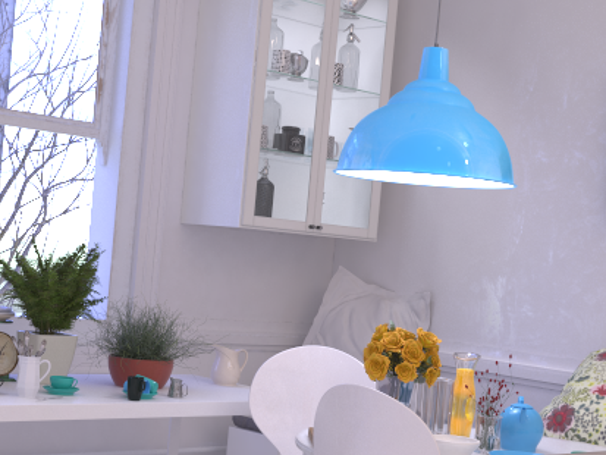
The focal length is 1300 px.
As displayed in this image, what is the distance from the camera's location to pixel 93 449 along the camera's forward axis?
5326 mm

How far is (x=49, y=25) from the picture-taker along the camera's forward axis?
527 centimetres

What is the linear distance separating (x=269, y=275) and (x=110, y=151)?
0.98 m

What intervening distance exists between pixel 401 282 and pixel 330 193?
1.89ft

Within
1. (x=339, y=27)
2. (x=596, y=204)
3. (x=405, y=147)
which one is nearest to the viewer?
(x=405, y=147)

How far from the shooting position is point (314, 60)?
18.2 feet

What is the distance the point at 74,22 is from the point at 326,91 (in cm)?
110

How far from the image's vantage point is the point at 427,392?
12.5 feet

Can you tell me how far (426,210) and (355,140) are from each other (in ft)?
6.47

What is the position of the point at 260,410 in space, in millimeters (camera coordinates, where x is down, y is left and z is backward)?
(614, 143, -4350)

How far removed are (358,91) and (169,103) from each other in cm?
84

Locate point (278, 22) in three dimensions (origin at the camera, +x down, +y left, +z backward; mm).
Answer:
(-842, 103, -5391)

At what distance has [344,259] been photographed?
6.18 metres

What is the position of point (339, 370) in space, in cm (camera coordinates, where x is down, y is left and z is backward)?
(49, -12, -440)

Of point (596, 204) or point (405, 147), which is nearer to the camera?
point (405, 147)

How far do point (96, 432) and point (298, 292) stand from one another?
1246mm

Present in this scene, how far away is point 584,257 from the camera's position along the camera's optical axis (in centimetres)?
521

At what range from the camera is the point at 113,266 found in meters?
5.40

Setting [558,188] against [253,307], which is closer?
[558,188]

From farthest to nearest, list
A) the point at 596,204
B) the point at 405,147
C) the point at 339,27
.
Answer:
the point at 339,27, the point at 596,204, the point at 405,147

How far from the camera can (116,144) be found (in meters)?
5.43

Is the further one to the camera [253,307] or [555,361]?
[253,307]

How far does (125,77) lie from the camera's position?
5419 mm
